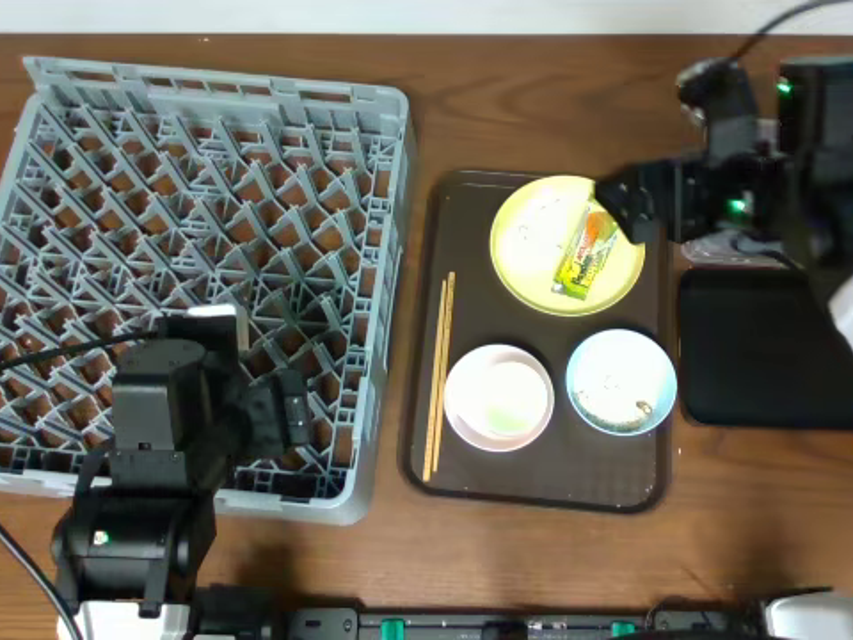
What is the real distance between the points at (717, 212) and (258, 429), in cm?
39.7
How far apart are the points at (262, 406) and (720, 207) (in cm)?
38.6
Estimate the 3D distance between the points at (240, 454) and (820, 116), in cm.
47.3
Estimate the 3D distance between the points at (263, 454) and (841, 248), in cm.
44.9
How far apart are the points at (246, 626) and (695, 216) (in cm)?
49.6
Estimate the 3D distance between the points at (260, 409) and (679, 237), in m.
0.355
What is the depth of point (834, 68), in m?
0.507
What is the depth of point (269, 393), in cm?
63.8
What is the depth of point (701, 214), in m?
0.634
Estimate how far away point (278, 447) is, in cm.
65.5
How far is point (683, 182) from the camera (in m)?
0.614
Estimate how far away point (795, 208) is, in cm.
51.9
